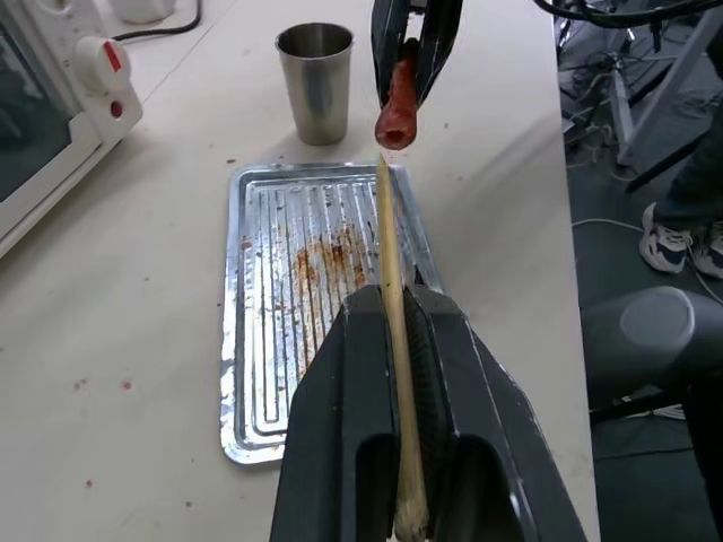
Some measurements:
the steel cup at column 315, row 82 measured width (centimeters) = 5.0
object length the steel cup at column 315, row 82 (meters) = 0.098
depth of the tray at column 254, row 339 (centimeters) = 26.3
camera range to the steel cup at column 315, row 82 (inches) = 13.6
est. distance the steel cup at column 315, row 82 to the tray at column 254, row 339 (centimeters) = 20.7
